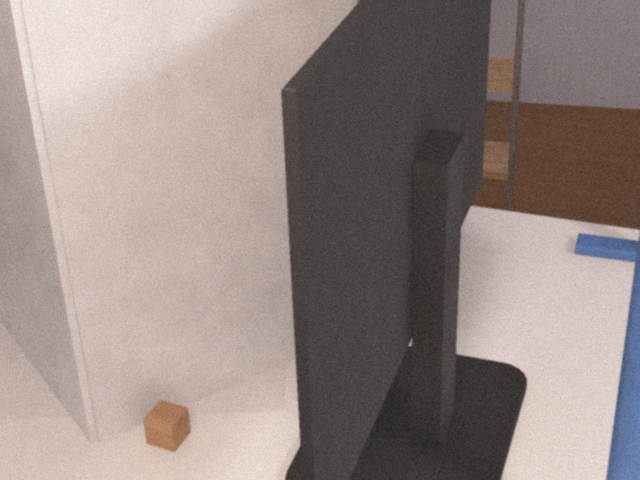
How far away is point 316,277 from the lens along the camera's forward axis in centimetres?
62.0

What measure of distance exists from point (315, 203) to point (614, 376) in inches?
20.95

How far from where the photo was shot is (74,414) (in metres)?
0.992

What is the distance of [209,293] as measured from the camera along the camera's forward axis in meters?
0.973

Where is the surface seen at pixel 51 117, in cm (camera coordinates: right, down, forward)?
(-19.6, -9.0, 81.8)

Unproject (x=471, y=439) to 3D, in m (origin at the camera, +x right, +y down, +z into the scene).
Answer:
(0.129, 0.169, 0.950)

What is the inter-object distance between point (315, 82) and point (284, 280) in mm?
463

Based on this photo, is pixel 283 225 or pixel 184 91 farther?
pixel 283 225

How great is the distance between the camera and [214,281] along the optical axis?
971 mm

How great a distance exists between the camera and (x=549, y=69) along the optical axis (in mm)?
3592

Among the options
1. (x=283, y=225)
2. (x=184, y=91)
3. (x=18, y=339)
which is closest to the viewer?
(x=184, y=91)

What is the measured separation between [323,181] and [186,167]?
317 mm

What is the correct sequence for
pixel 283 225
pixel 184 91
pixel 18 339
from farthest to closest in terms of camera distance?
pixel 18 339, pixel 283 225, pixel 184 91

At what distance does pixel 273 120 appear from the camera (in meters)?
0.933

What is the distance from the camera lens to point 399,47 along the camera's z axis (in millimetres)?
724

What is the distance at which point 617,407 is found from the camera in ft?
2.584

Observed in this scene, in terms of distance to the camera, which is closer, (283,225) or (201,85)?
(201,85)

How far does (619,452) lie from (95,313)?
42.4 centimetres

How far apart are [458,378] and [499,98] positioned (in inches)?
108.83

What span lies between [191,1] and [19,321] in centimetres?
38.8

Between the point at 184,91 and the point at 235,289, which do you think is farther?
the point at 235,289

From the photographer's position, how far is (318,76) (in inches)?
22.56

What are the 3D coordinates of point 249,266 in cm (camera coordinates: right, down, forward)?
(-6.2, 2.3, 98.6)
